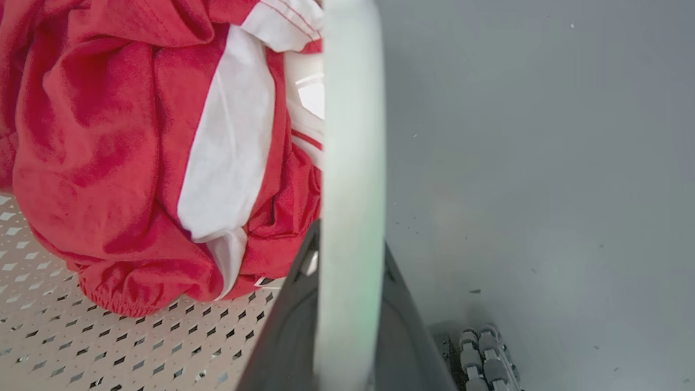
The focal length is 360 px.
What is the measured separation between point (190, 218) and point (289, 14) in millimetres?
126

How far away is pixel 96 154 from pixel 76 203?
3.4cm

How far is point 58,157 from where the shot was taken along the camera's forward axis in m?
0.192

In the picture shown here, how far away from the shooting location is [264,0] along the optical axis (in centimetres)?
19.2

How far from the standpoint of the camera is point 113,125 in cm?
18.7

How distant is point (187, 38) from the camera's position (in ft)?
0.607

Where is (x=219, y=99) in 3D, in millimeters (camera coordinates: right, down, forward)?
(-69, -51, 193)

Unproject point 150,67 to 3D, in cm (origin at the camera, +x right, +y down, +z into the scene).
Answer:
(-10.5, -6.9, 19.1)

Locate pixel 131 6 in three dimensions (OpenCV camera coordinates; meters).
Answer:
(-0.109, -0.096, 0.180)

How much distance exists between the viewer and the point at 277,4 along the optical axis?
19.3 cm

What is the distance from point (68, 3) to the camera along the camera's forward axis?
0.636 feet

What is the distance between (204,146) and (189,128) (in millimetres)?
12

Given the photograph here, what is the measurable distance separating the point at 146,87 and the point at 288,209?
10.2 centimetres

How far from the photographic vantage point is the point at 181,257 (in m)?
0.212

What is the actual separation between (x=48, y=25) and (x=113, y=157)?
0.299ft

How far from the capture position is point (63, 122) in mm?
185

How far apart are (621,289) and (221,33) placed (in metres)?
0.314

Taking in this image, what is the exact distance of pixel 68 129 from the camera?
0.603ft
